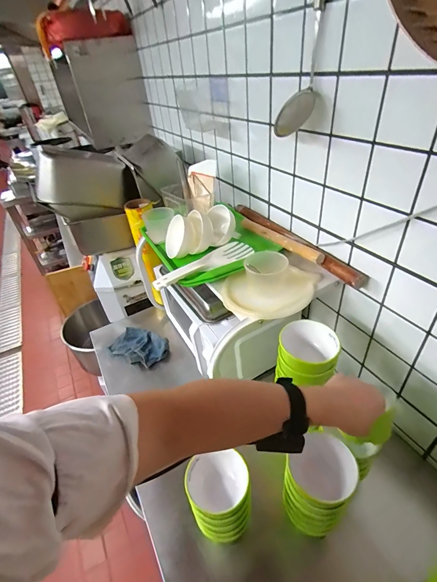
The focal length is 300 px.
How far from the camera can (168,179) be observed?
3.755 ft

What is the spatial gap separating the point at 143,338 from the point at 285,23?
93.6 cm

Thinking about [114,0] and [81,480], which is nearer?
[81,480]

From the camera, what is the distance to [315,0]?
1.678 feet

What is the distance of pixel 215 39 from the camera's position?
837 mm

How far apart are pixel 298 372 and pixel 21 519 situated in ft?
1.50

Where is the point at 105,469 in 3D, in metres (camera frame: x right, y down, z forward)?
(-0.098, 0.155, 0.263)

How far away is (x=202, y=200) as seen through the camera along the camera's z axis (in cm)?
89.3

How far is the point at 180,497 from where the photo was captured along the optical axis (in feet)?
2.23

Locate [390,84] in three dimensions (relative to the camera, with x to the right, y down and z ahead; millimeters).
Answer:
(271, -326, 479)

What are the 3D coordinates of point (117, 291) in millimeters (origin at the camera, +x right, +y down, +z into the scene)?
(-411, 3, 1230)

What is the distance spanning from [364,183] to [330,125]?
13.4 centimetres

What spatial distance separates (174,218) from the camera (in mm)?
811

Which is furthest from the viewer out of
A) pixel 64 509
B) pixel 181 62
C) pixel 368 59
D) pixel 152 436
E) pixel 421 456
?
pixel 181 62

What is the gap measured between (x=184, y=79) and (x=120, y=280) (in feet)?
2.47

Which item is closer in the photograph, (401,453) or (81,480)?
(81,480)

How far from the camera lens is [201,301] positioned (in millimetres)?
792

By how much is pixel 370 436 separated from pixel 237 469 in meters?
0.24

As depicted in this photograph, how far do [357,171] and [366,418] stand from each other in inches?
17.44

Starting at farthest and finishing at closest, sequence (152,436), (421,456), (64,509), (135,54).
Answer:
(135,54)
(421,456)
(152,436)
(64,509)

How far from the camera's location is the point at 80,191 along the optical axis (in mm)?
1070

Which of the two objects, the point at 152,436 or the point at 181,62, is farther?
the point at 181,62

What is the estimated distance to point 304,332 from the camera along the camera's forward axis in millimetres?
613
